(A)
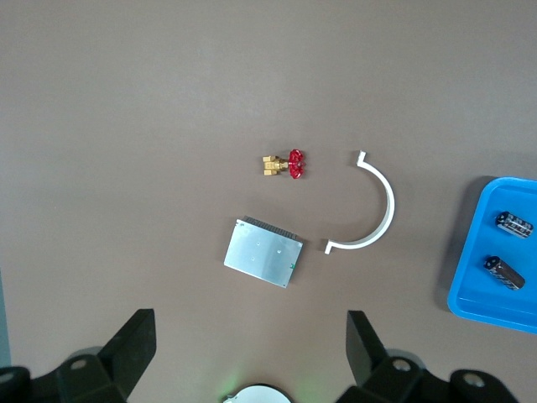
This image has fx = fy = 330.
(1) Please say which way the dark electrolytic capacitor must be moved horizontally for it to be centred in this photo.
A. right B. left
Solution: B
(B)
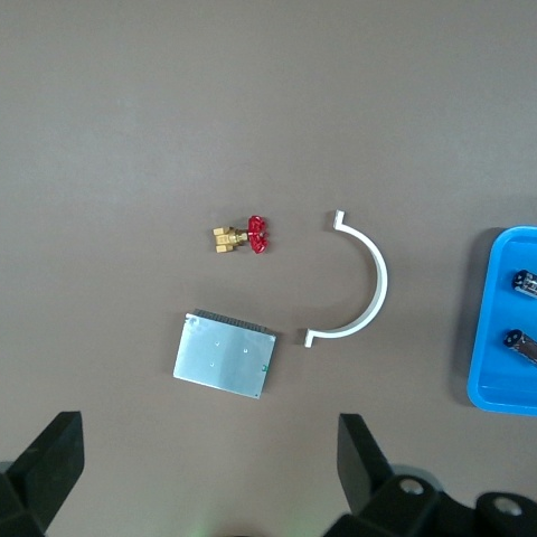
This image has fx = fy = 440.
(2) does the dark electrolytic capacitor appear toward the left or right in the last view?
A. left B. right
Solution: B
